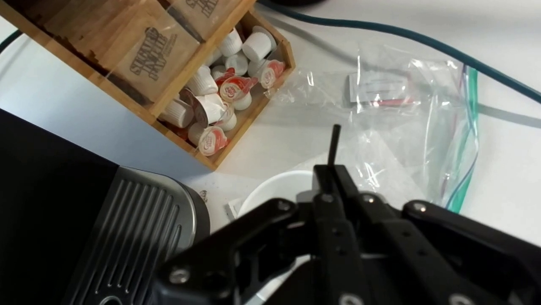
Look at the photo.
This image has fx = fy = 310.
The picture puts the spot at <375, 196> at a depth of 0.129 meters.
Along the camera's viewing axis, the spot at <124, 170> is 0.347 meters out.
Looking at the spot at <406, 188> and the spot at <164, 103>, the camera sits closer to the spot at <164, 103>.
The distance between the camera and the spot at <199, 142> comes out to 0.334 meters.
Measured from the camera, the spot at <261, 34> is 0.351 meters away.
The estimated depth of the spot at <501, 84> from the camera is 0.334 meters.
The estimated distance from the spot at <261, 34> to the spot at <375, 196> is 0.275 meters.
